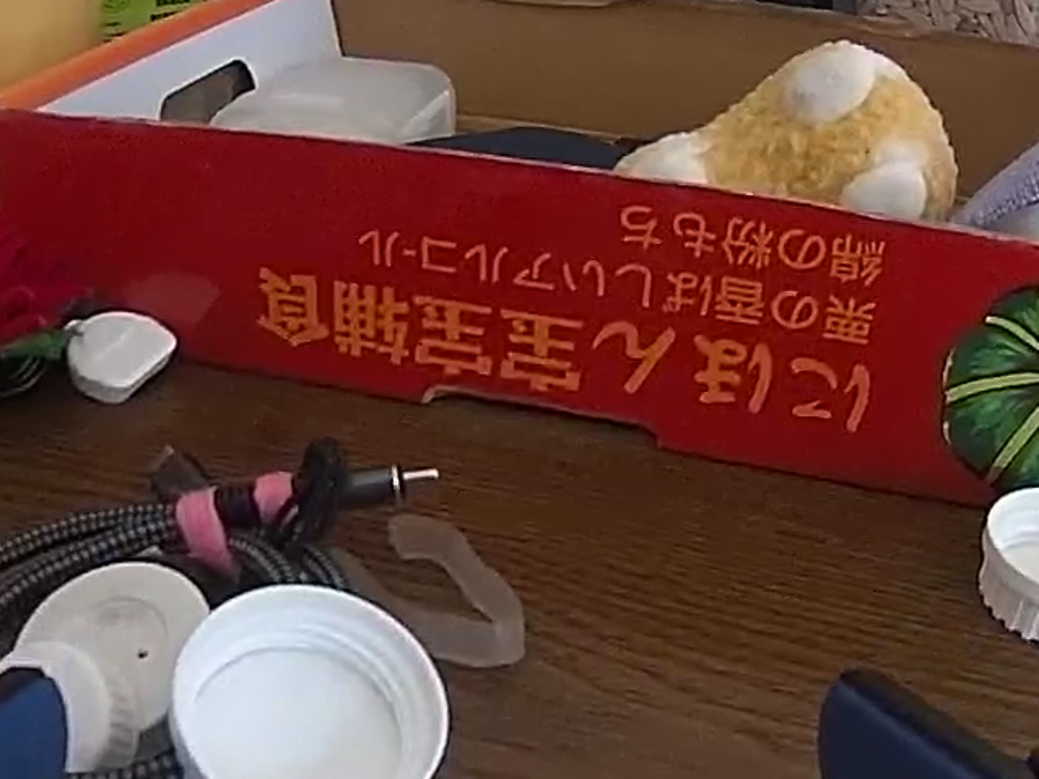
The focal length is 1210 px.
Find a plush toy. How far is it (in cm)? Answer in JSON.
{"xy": [823, 150], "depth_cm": 28.2}
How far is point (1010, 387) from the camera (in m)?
0.251
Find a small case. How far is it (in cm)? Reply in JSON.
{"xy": [124, 353], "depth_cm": 31.1}
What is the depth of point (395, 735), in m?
0.174
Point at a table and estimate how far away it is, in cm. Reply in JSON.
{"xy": [774, 687], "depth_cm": 22.1}
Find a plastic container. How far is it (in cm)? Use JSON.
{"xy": [335, 101], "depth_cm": 39.8}
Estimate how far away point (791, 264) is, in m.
0.255
